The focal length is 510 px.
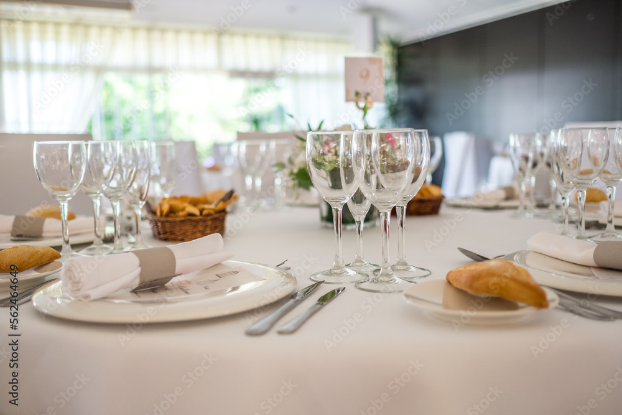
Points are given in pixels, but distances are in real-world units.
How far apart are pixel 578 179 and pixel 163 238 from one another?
926 mm

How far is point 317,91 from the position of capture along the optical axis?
30.5 ft

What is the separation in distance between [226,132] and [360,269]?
8.20m

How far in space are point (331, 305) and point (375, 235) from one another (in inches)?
22.7

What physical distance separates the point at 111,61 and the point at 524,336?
8.35 m

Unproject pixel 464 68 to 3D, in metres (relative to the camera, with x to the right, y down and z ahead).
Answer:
(2.31, -2.09, 7.66)

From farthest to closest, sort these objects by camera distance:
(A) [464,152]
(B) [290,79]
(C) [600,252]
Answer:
(B) [290,79]
(A) [464,152]
(C) [600,252]

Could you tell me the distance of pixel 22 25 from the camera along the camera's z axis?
7219mm

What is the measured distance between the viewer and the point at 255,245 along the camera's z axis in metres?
1.16

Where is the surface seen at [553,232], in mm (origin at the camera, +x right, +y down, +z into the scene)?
(584, 60, 1232)

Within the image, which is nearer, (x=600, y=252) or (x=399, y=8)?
(x=600, y=252)

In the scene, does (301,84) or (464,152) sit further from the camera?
(301,84)

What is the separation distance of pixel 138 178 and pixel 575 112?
6.13 meters

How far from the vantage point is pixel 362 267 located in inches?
34.4

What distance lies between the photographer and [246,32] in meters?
8.69

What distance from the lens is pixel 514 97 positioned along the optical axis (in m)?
6.82

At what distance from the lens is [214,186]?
383 cm

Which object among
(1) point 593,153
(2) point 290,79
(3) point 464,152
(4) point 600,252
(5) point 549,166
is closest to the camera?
(4) point 600,252

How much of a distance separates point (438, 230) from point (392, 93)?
8.07 m

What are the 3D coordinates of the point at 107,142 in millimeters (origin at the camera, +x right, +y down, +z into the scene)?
(-402, -129, 1014)

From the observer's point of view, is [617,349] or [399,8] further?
[399,8]

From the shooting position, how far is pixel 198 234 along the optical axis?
4.02 ft

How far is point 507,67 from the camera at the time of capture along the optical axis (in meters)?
6.90
